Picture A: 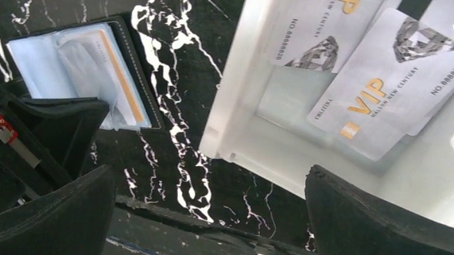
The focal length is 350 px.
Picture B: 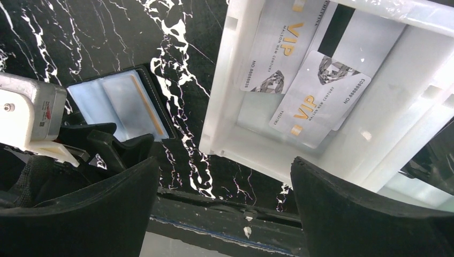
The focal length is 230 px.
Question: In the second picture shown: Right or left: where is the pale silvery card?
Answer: Right

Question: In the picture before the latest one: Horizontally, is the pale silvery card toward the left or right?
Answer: Right

